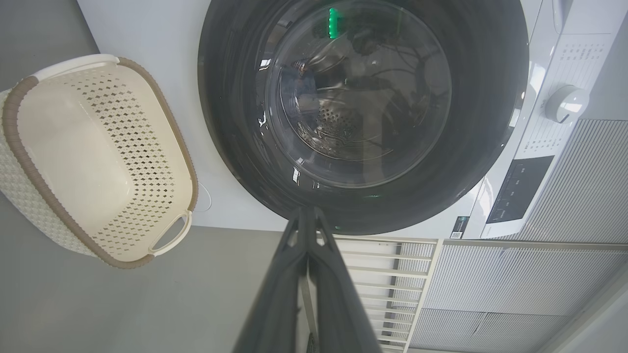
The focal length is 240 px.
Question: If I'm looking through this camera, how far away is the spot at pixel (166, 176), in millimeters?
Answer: 457 millimeters from the camera.

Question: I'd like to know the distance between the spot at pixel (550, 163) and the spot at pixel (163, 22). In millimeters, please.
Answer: Roughly 658 millimeters in a straight line.

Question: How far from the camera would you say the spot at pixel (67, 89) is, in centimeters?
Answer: 35.8 centimeters, roughly.

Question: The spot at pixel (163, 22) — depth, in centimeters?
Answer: The depth is 35.2 centimeters.

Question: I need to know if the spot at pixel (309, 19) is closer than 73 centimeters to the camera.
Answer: yes

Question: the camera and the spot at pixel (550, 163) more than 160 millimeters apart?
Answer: yes

